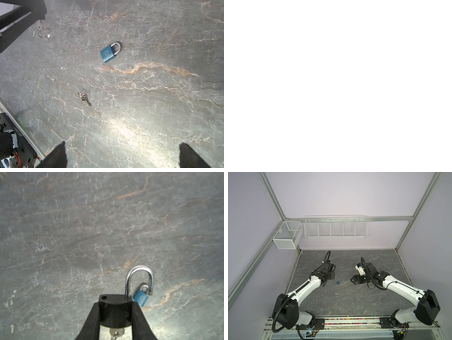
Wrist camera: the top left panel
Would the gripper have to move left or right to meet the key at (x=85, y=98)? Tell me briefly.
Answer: Left for the key at (x=85, y=98).
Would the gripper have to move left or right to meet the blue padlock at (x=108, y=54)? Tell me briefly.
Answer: Left for the blue padlock at (x=108, y=54).
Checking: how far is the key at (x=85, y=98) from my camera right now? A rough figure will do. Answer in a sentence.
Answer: That's 12 in.
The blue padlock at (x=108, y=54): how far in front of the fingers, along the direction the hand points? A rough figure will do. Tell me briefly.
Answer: Approximately 8 in.
